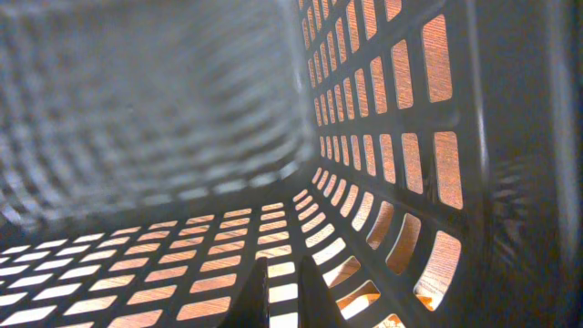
The depth of the point at x=61, y=47 is 29 cm.
In this photo, of the point at x=350, y=217 and the point at x=242, y=120, the more distant one is the point at x=242, y=120.
The camera depth at the point at x=306, y=57 is 28 cm.
Seen from the camera, the point at x=271, y=203 lies at a depth of 30 cm.
The camera sees the point at x=260, y=68 at a depth of 29 cm.
Measured in 3D, the distance from the point at x=61, y=47 to the point at x=260, y=68 is 20 cm.
